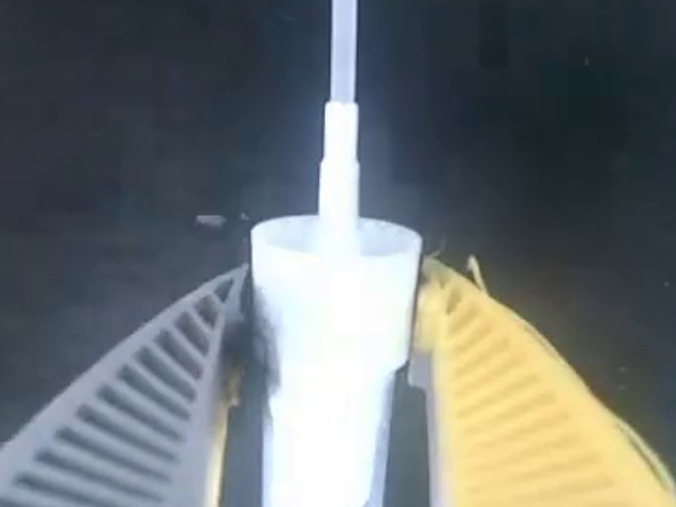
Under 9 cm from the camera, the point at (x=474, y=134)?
No.
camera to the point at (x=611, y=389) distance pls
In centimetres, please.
16.2 cm, roughly.
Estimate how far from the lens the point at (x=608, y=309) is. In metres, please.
I'd say 0.155 m.
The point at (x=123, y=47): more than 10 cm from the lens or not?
Yes.
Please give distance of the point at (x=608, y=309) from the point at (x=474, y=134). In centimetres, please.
I'd say 4.2 cm.
